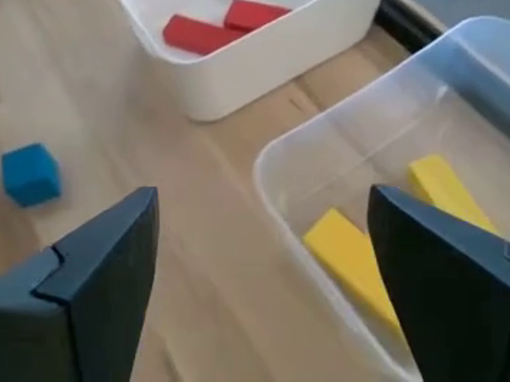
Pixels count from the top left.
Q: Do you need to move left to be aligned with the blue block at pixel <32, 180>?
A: yes
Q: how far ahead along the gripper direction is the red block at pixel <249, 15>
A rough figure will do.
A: 31 centimeters
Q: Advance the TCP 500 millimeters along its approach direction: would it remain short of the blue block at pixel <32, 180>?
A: no
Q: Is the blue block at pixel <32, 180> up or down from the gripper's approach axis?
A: down
